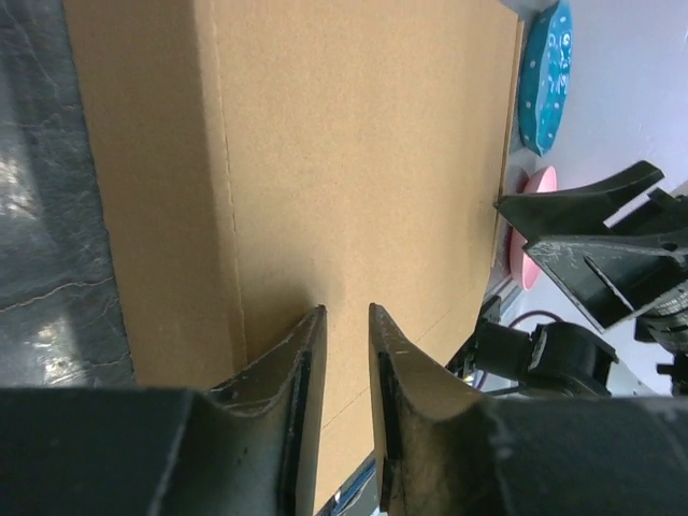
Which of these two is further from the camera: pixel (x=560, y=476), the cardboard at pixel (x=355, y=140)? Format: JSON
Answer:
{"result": "cardboard at pixel (x=355, y=140)"}
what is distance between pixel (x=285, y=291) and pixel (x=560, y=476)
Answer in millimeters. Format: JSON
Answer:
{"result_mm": 109}
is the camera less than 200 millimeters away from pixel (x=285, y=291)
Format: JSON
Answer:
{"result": true}
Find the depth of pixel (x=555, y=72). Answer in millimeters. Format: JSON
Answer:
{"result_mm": 615}
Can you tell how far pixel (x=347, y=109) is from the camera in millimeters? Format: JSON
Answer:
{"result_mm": 141}
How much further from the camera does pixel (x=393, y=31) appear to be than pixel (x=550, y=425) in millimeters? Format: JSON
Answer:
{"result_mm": 121}
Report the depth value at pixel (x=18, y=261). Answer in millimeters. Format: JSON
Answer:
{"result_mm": 124}
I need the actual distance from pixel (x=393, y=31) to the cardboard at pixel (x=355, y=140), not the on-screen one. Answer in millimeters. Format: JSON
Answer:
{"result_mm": 44}
